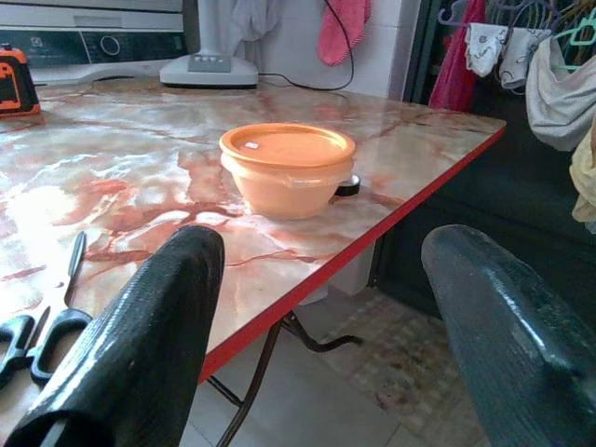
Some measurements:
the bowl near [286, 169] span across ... 11 cm
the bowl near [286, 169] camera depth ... 30 cm
